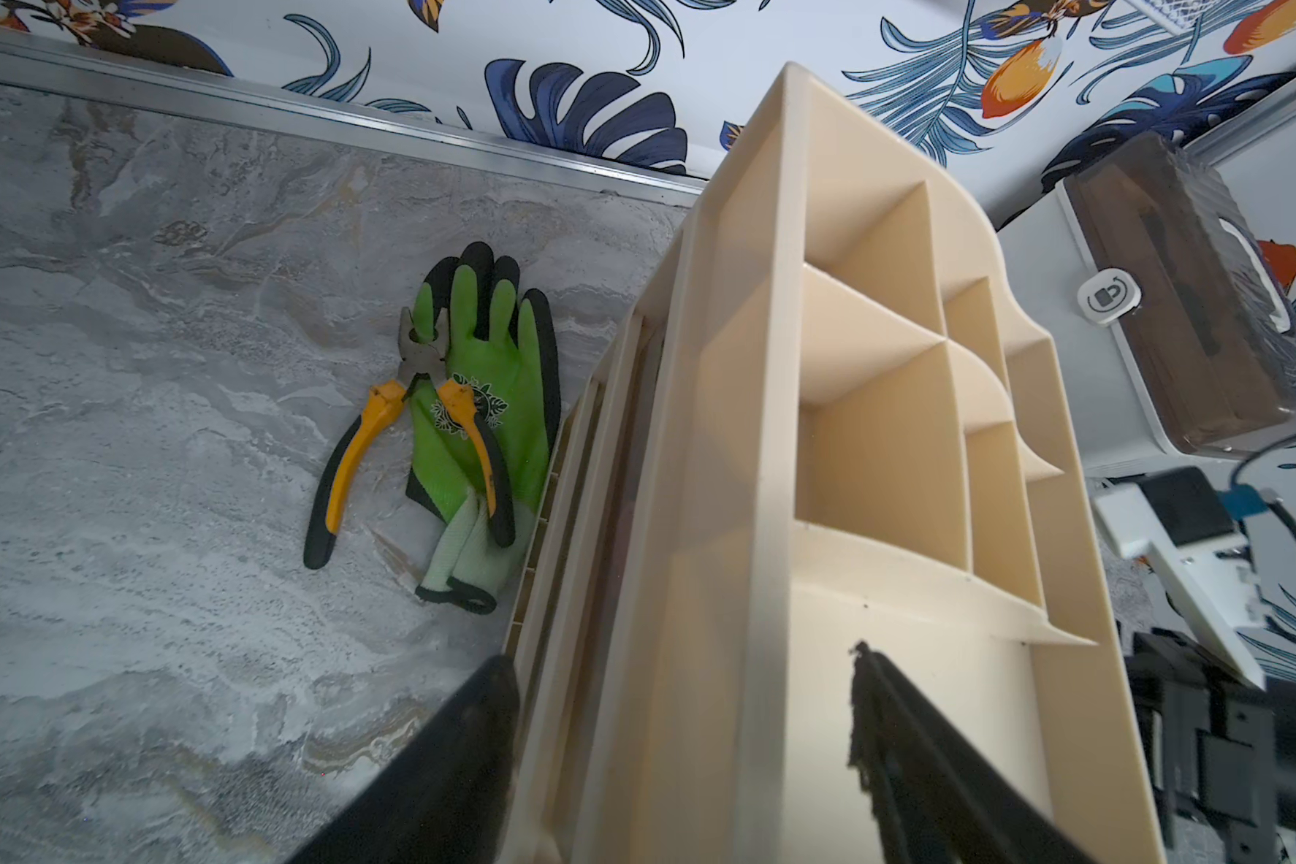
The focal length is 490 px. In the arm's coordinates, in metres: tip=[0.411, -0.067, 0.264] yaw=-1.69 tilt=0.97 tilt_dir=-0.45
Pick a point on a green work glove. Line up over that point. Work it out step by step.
Green work glove: at (492, 385)
Going straight down, the gripper lands at: (689, 682)
Gap right in the picture ≈ -0.039 m
Gap up in the picture ≈ 0.159 m
Picture right, in the arm's axes = (cos(yaw), sin(yaw)) = (cos(-1.69), sin(-1.69)) = (-0.119, -0.993)
Picture up, in the arm's axes = (-sin(yaw), cos(yaw)) = (0.993, -0.119)
Move = gap right × picture right + gap up × picture up = -0.039 × (-0.119, -0.993) + 0.159 × (0.993, -0.119) = (0.163, 0.020) m
New position = tip + move = (0.411, -0.067) + (0.163, 0.020) = (0.574, -0.047) m
Length of the move = √(0.163² + 0.020²) = 0.164 m
Already lined up (within 0.02 m)? 0.164 ≥ 0.02, so no
